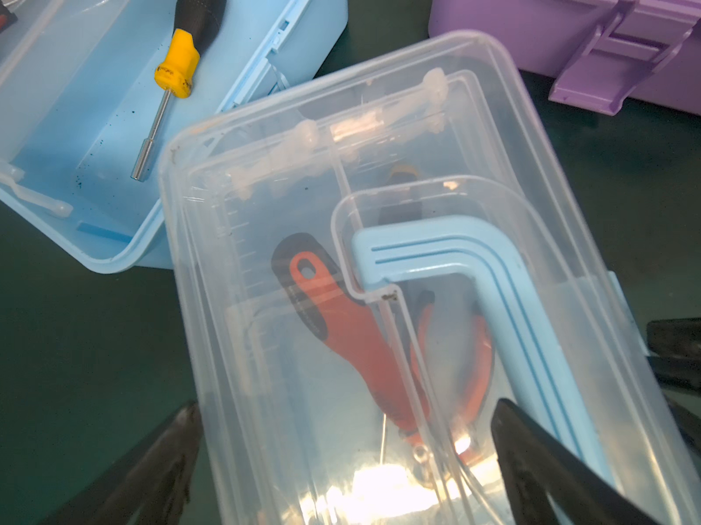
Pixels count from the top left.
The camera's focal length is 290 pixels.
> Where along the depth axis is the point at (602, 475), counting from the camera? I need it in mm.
104 mm.
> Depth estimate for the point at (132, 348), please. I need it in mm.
225 mm.
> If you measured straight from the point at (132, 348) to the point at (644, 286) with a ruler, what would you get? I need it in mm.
373 mm.
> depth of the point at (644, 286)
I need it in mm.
205 mm.
